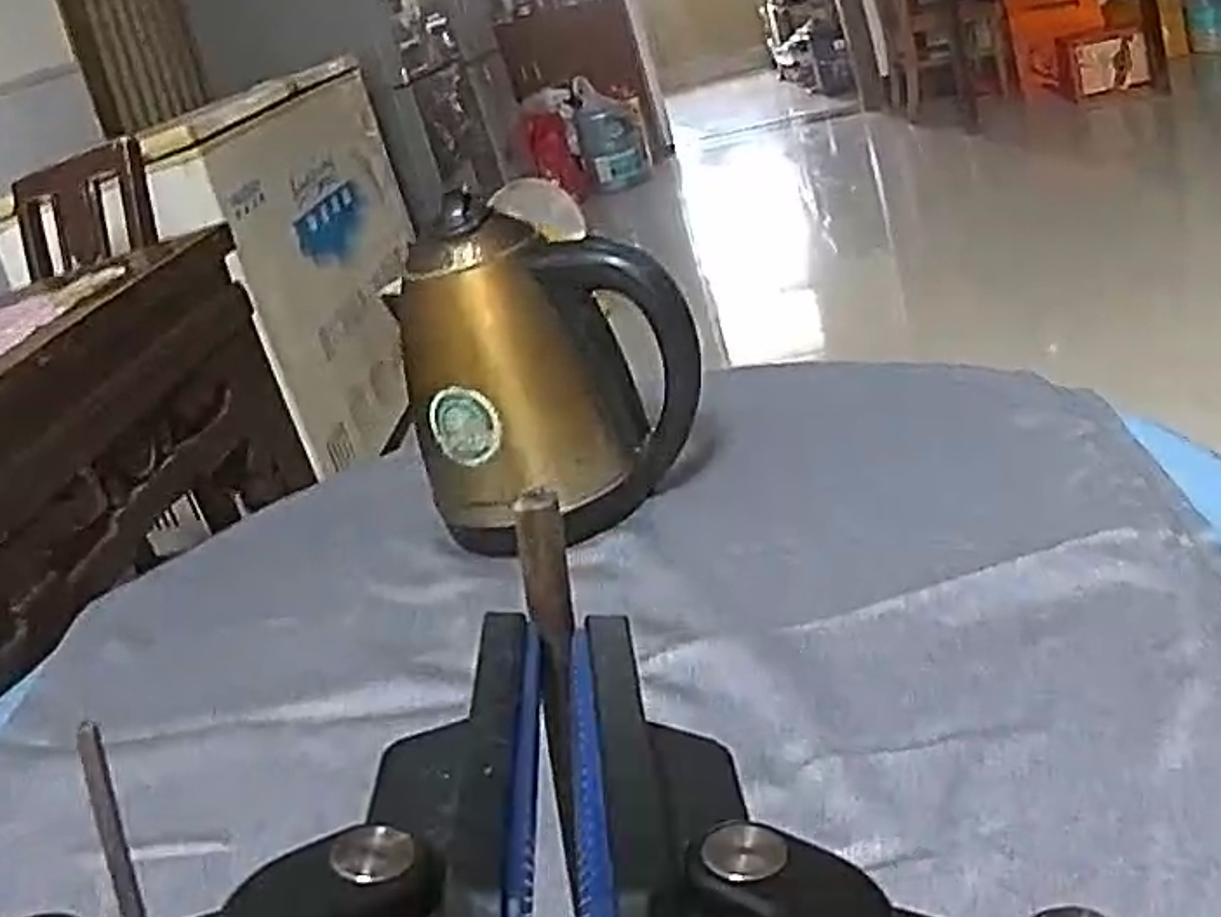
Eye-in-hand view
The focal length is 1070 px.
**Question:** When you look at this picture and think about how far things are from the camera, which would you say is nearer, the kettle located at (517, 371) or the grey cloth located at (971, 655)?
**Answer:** the grey cloth

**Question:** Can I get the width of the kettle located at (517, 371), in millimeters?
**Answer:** 194 millimeters

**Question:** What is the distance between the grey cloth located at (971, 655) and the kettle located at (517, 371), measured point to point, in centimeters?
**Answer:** 33.0 centimeters

